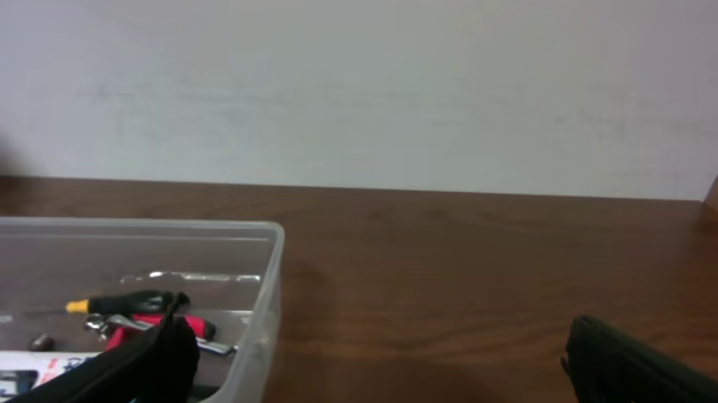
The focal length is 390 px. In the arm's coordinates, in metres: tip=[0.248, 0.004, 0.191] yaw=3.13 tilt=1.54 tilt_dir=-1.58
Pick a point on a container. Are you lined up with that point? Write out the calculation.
Container: at (73, 260)
Where the gripper would land, going straight down: below the image
Error right in the image: about -0.279 m
Error up in the image: about 0.221 m
Image right, in the arm's axes = (cos(yaw), sin(yaw)) = (cos(3.13), sin(3.13)) = (-1.000, 0.012)
Image up, in the arm's axes = (-sin(yaw), cos(yaw)) = (-0.012, -1.000)
Move = error right * image right + error up * image up = -0.279 * (-1.000, 0.012) + 0.221 * (-0.012, -1.000) = (0.276, -0.224) m
New position = tip + move = (0.248, 0.004) + (0.276, -0.224) = (0.524, -0.220) m
Length of the move = sqrt(0.276^2 + (-0.224)^2) = 0.355 m
Lined up (within 0.02 m)? 0.355 >= 0.02, so no
